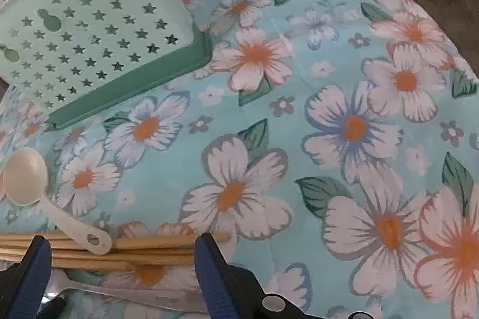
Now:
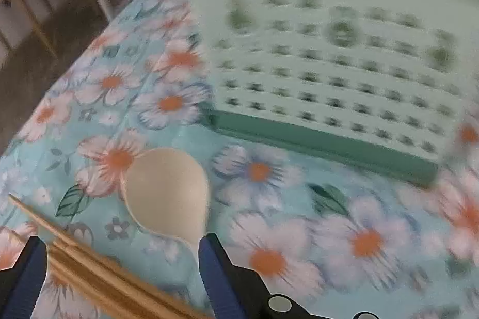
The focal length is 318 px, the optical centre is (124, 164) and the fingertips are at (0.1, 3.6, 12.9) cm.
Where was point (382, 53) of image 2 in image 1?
[78, 14]
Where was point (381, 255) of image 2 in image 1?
[160, 128]
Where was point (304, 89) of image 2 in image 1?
[68, 67]
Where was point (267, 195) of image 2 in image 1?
[79, 143]
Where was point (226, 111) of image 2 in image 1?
[51, 112]
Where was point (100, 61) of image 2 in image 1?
out of view
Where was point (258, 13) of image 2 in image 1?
[14, 43]
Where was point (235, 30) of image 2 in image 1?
[13, 61]
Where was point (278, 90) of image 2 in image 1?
[59, 79]
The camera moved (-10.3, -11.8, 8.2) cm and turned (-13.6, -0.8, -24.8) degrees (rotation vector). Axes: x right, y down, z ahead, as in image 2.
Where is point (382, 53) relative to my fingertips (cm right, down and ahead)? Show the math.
Same point in image 1: (78, 14)
Lens distortion: too large to triangulate
Depth ≈ 11.7 cm
Right of the camera ≈ 13.4 cm
Down from the camera ≈ -5.8 cm
Offset = (right, down, depth) - fingertips = (13.4, -5.8, 11.7) - (0.1, 3.6, 12.9) = (13.3, -9.4, -1.2) cm
Between the fingers? no
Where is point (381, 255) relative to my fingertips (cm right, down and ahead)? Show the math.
Same point in image 1: (160, 128)
Lens distortion: too large to triangulate
Depth ≈ 13.7 cm
Right of the camera ≈ 15.3 cm
Down from the camera ≈ 5.4 cm
Offset = (right, down, depth) - fingertips = (15.3, 5.4, 13.7) - (0.1, 3.6, 12.9) = (15.2, 1.8, 0.8) cm
Between the fingers? no
